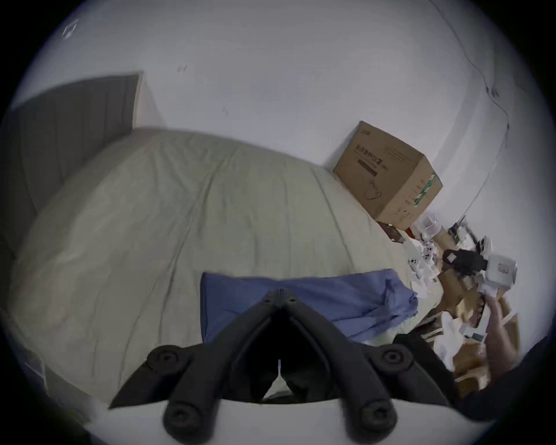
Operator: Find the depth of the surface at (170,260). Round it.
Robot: about 10 in
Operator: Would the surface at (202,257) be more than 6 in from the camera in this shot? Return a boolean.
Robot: true
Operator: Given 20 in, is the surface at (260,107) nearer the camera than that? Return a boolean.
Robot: false
